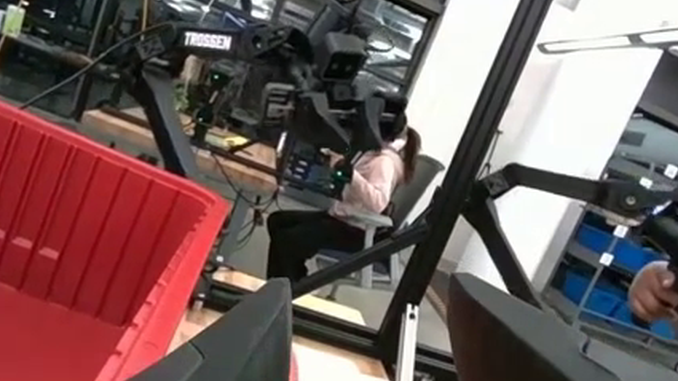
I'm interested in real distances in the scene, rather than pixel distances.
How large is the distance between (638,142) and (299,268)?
429.8 centimetres

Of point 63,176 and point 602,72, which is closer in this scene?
point 63,176

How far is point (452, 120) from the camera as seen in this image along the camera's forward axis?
5.05 m

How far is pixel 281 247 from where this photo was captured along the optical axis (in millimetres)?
2809

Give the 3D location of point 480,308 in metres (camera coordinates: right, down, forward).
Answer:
(0.024, 0.020, 0.087)

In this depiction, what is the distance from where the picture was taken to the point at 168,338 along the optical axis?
0.28m

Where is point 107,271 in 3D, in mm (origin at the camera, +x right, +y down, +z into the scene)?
(-279, 98, 611)

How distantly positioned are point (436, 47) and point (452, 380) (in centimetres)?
465.8

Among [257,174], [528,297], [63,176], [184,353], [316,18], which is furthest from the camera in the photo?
[257,174]

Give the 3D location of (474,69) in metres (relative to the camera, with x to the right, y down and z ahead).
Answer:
(1.292, -1.154, 5.009)

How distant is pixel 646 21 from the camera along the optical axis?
4.16m

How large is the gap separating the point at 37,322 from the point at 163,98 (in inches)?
15.76

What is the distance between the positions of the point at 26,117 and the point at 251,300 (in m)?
0.60

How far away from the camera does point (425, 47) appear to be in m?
5.17

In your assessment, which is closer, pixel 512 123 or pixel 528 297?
pixel 528 297

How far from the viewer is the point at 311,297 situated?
3.251ft

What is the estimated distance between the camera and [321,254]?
275.9 centimetres

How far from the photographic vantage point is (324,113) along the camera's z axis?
590 mm

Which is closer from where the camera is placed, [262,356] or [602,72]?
[262,356]

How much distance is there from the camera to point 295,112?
60.0 cm

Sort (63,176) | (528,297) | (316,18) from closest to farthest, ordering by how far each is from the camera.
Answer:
(63,176) < (316,18) < (528,297)

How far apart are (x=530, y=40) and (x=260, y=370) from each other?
79.4cm

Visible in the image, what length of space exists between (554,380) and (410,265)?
767 millimetres
